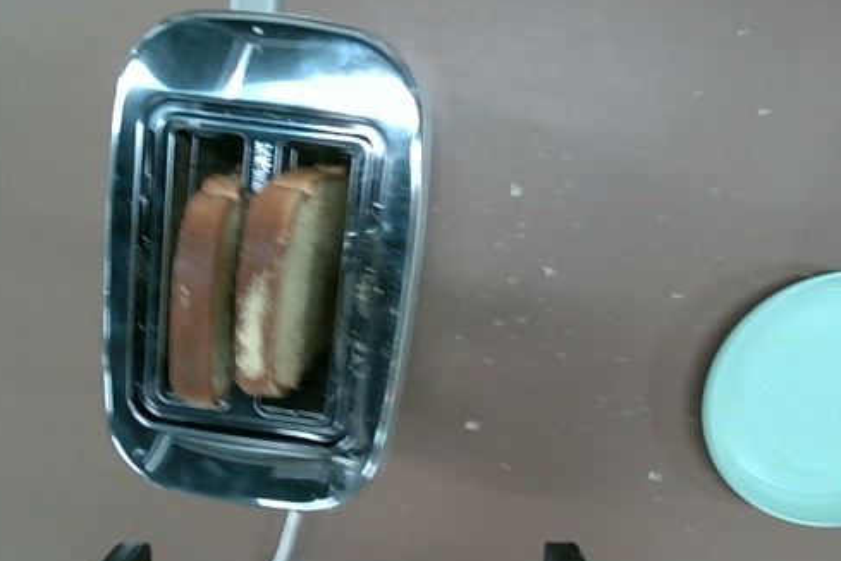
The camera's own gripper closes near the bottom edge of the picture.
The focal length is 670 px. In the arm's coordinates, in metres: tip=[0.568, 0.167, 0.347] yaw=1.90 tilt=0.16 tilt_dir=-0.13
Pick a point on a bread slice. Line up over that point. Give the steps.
Bread slice: pixel (293, 238)
Spot straight below the gripper: (397, 348)
Offset right in the picture: about -0.042 m
Offset up in the picture: about 0.060 m
Picture right, in the arm's axes = (cos(yaw), sin(yaw)) = (cos(1.90), sin(1.90)) = (-0.323, 0.946)
Picture up, in the arm's axes = (-sin(yaw), cos(yaw)) = (-0.946, -0.323)
Move = offset right * picture right + offset up * picture up = -0.042 * (-0.323, 0.946) + 0.060 * (-0.946, -0.323) = (-0.043, -0.059) m
Target = tip + move = (0.568, 0.167) + (-0.043, -0.059) = (0.525, 0.108) m
Length of the move = sqrt((-0.043)^2 + (-0.059)^2) = 0.073 m
Already lined up (within 0.02 m)? 0.073 >= 0.02, so no
